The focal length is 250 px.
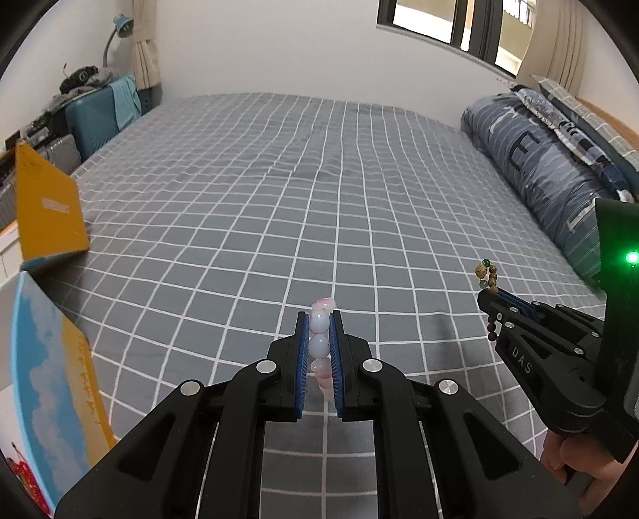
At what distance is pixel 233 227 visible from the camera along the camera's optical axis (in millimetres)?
339

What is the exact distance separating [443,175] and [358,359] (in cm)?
68.2

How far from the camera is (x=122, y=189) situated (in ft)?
1.30

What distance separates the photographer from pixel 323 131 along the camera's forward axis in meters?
0.69

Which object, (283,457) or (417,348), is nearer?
(283,457)

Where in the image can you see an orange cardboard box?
(48, 208)

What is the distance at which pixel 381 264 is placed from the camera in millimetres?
315

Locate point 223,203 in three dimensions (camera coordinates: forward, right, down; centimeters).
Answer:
(38.2, -15.7, -9.9)

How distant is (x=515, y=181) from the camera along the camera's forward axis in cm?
60.5

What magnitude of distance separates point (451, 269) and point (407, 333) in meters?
0.15

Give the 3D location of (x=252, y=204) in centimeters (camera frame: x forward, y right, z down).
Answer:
(38.6, -10.7, -9.5)

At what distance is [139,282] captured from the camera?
24.2 cm

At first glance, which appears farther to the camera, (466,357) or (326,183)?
(326,183)

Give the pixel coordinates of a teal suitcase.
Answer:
(95, 119)

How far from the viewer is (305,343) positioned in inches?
3.67

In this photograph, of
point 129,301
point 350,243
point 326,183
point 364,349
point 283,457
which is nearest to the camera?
point 364,349

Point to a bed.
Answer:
[279, 191]

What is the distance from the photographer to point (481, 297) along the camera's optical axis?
0.17 meters

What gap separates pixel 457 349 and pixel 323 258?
0.20m

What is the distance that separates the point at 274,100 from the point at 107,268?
84.5cm
